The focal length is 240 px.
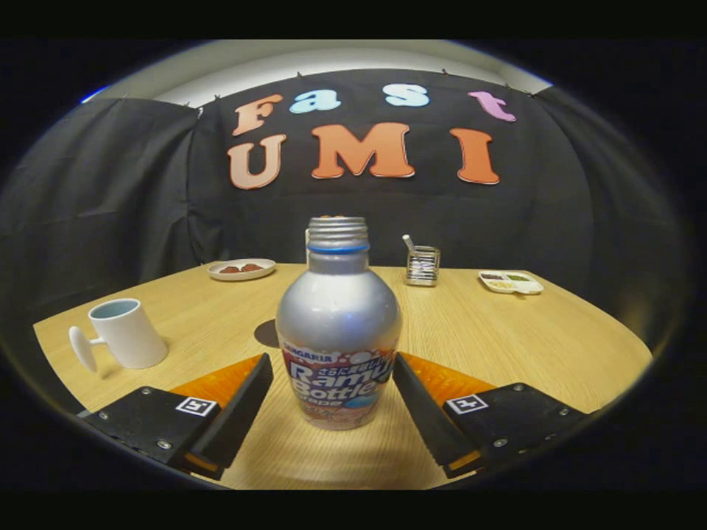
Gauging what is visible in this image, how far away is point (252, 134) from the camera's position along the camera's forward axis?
81.5 centimetres

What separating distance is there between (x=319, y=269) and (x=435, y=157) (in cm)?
81.9

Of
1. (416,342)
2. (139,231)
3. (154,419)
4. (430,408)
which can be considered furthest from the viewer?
(139,231)

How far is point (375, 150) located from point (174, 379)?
891 millimetres

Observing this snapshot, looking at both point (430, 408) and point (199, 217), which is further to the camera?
point (199, 217)

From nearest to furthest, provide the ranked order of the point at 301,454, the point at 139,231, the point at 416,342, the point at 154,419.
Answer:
the point at 154,419, the point at 301,454, the point at 416,342, the point at 139,231

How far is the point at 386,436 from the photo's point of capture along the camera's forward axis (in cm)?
14.2

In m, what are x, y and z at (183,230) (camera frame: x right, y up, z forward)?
(-0.739, 0.188, 0.857)

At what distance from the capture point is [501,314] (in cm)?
37.8

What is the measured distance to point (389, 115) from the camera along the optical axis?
0.72m

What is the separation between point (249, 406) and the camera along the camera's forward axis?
0.304ft

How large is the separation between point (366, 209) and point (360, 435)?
2.575 feet

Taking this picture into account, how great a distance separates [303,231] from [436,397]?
86.1 cm

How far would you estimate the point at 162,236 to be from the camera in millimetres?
772

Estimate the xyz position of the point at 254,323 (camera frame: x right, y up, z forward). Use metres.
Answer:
(-0.154, -0.106, 0.346)

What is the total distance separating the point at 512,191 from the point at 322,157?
2.355 ft

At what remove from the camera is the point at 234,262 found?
744mm

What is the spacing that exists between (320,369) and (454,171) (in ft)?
2.80

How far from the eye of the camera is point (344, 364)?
0.11m

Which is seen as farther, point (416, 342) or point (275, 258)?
point (275, 258)

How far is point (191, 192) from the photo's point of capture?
0.89 m

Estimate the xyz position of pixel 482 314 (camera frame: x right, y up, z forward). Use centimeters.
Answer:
(23.7, -10.0, 38.8)

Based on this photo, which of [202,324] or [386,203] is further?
[386,203]
